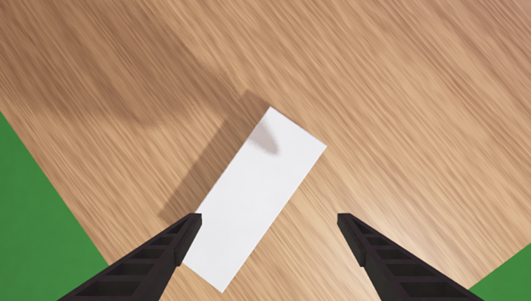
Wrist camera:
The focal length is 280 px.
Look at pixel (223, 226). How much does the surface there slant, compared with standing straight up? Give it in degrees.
90 deg
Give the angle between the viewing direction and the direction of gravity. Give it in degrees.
4 deg
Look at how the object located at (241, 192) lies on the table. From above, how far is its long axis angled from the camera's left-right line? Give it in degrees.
54 deg
